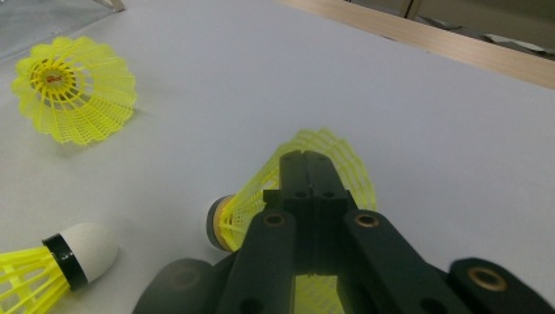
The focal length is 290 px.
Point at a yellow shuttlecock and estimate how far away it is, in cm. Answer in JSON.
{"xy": [73, 83], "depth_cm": 20.9}
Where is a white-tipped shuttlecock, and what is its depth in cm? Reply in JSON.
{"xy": [233, 209], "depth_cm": 12.3}
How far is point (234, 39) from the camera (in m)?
0.27
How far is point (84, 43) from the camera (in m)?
0.17
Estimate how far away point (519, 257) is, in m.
0.15
